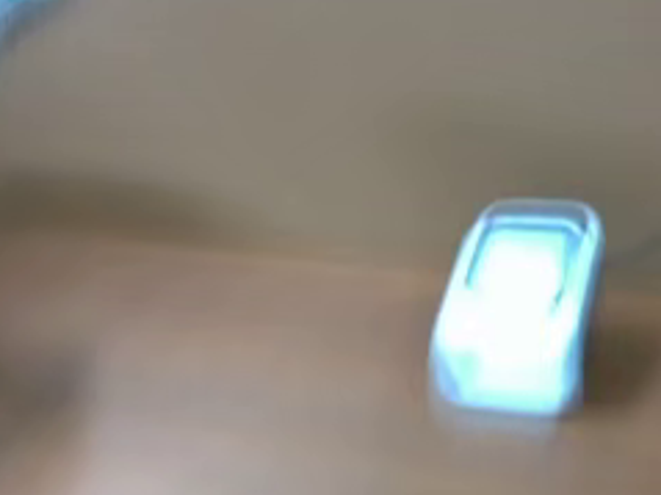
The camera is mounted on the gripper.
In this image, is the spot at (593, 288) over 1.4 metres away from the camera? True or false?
false

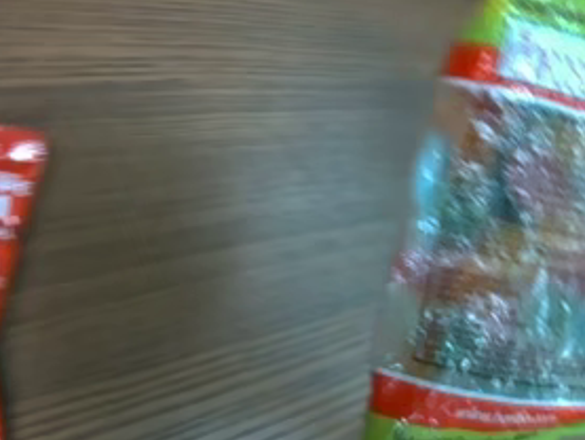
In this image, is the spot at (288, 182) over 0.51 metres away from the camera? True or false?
false

